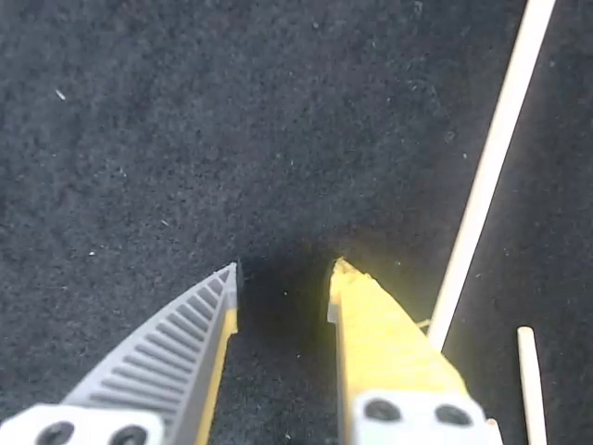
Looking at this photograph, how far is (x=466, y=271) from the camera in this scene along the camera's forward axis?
0.421 ft

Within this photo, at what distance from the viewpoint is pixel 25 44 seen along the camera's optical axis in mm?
107

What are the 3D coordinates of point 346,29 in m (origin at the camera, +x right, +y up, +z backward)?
(0.016, 0.048, -0.109)

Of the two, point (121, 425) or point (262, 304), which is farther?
point (262, 304)

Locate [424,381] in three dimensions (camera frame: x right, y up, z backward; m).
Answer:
(0.026, -0.031, -0.079)

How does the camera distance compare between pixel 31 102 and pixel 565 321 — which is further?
pixel 565 321

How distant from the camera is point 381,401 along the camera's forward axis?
0.07m

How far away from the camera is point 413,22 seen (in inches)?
4.31

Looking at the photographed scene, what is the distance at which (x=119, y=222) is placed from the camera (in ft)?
0.40

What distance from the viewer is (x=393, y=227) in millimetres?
125

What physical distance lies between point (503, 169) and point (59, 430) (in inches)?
4.81

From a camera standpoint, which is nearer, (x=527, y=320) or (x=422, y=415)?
(x=422, y=415)

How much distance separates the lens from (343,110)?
0.377ft

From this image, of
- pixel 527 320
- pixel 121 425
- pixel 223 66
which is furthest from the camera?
pixel 527 320

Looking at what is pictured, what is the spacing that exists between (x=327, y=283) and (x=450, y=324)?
0.04 metres

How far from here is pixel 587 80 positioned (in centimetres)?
11.5

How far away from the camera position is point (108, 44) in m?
0.11

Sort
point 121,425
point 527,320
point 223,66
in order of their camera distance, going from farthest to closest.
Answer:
point 527,320, point 223,66, point 121,425

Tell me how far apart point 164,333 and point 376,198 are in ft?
0.22

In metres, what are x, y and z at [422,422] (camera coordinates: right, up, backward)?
(0.022, -0.034, -0.069)

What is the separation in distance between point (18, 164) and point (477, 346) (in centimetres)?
14.8

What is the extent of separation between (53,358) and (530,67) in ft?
0.53

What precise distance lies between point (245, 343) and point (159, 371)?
5.2 centimetres
